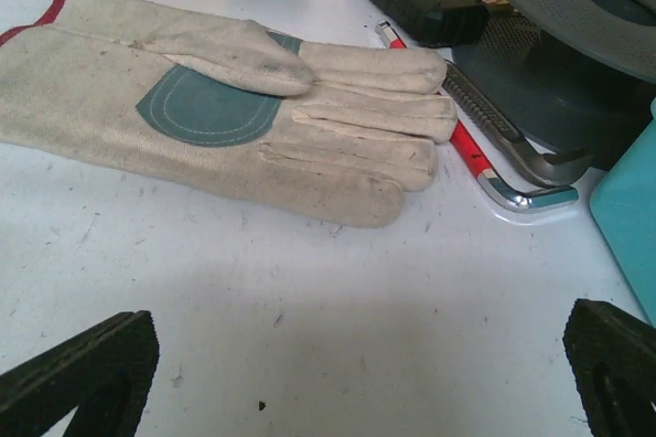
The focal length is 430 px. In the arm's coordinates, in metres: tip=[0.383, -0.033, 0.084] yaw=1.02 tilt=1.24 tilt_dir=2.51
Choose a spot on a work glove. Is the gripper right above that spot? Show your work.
Work glove: pixel (221, 105)
Going straight down, the gripper lands at: (308, 417)
Offset right in the image: about -0.060 m
Offset up in the image: about 0.142 m
Image right, in the arm's axes = (cos(yaw), sin(yaw)) = (cos(1.02), sin(1.02)) = (0.523, 0.852)
Image up, in the arm's axes = (-sin(yaw), cos(yaw)) = (-0.852, 0.523)
Move = offset right * image right + offset up * image up = -0.060 * (0.523, 0.852) + 0.142 * (-0.852, 0.523) = (-0.152, 0.023) m
New position = tip + move = (0.383, -0.033) + (-0.152, 0.023) = (0.231, -0.010) m
Length of the move = sqrt((-0.152)^2 + 0.023^2) = 0.154 m
Lined up (within 0.02 m)? 0.154 >= 0.02, so no
